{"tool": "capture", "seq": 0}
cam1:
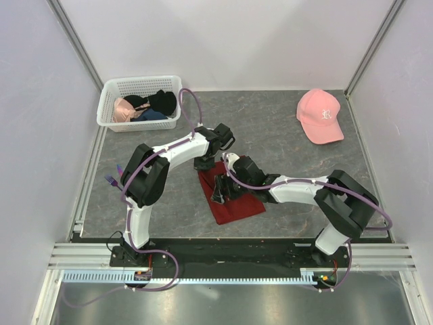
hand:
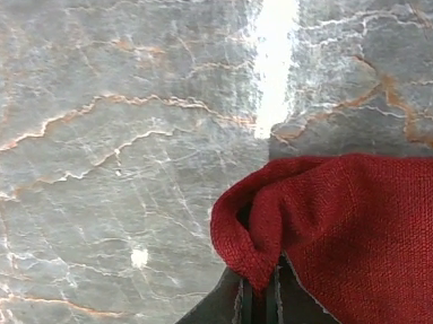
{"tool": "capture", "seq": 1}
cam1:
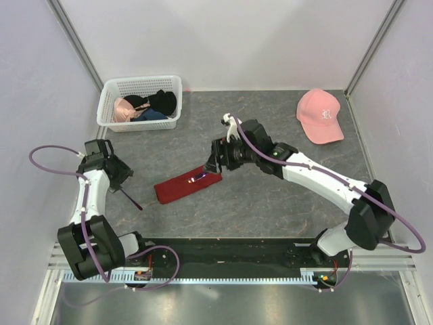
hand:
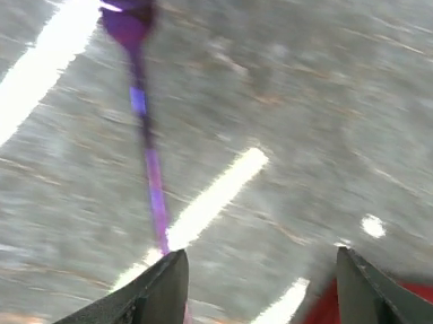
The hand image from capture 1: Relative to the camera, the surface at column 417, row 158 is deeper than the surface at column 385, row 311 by 0.138m.
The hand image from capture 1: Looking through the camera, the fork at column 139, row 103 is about 0.201m away.
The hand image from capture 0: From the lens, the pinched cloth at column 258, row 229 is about 0.127m away.
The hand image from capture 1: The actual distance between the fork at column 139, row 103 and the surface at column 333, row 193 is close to 0.107m.
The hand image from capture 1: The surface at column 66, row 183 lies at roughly 0.208m from the camera.
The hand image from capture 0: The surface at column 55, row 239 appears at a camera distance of 0.212m.
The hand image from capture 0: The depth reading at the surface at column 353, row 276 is 0.148m.
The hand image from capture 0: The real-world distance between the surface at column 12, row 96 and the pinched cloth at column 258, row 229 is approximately 0.116m.
